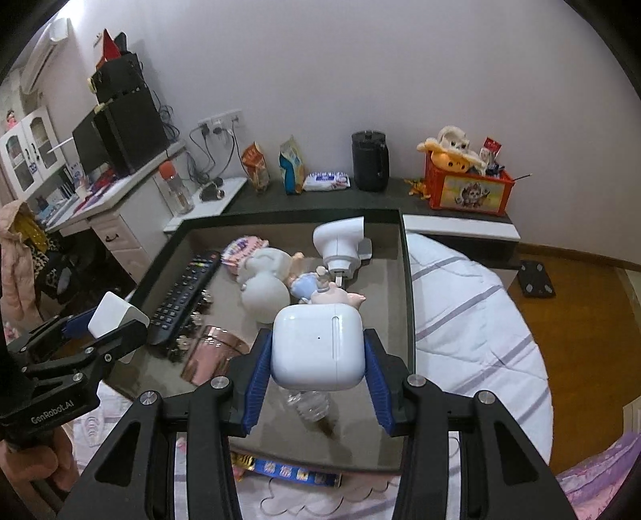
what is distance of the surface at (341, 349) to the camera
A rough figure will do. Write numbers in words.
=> Four inches.
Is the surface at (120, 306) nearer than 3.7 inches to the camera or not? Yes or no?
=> No.
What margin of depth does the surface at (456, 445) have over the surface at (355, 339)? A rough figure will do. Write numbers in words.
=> One inch.
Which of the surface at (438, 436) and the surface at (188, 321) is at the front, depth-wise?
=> The surface at (438, 436).
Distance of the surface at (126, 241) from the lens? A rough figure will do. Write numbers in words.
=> Thirty-two inches.
